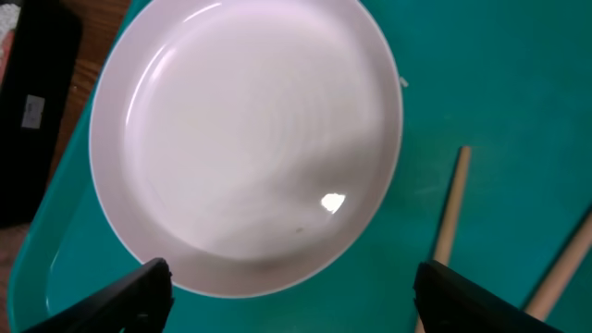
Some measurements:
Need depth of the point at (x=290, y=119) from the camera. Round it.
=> 18 centimeters
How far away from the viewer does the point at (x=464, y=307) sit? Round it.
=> 7 centimeters
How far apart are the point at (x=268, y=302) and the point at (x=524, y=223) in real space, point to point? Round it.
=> 14 centimeters
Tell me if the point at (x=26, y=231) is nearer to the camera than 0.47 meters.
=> yes
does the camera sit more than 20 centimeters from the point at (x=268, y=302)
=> no
